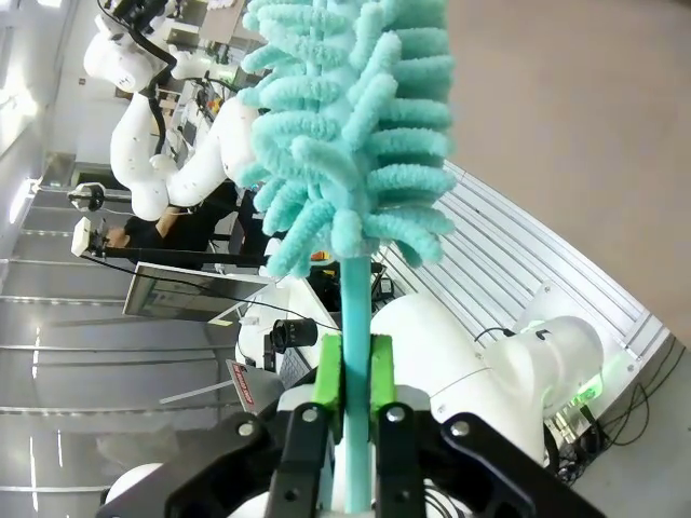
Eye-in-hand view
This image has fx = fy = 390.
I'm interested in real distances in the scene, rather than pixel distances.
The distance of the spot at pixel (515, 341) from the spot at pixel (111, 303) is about 375.5 cm.
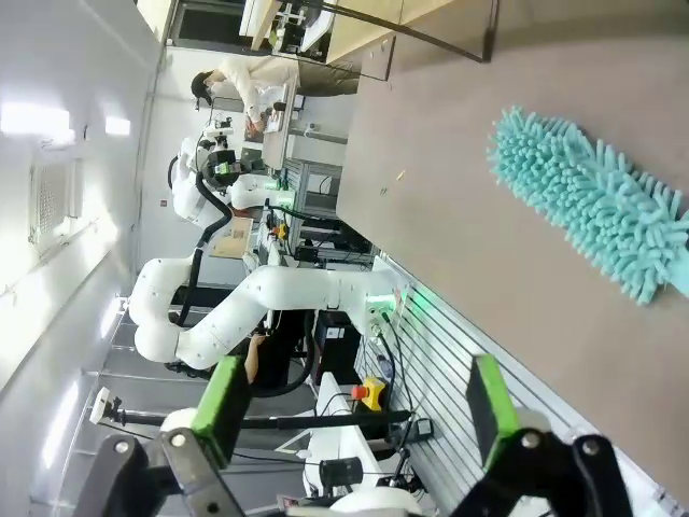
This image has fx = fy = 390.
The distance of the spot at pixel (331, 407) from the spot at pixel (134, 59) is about 505.0 cm.
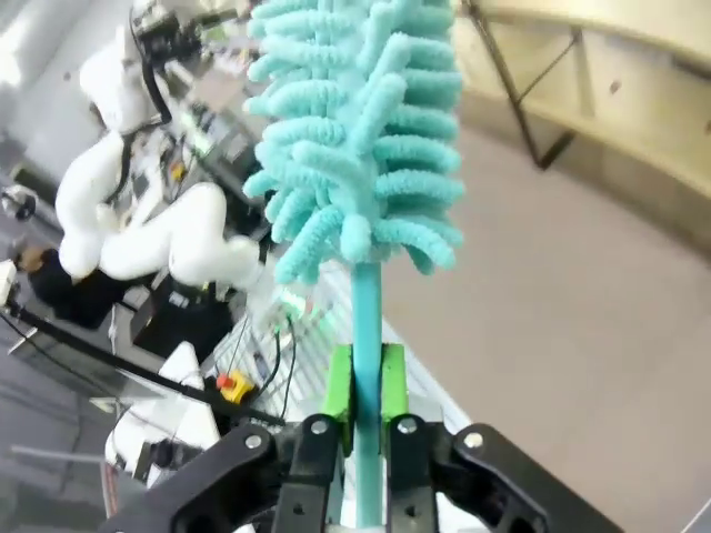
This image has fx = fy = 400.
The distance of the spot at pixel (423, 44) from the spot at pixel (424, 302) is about 61.7 cm.
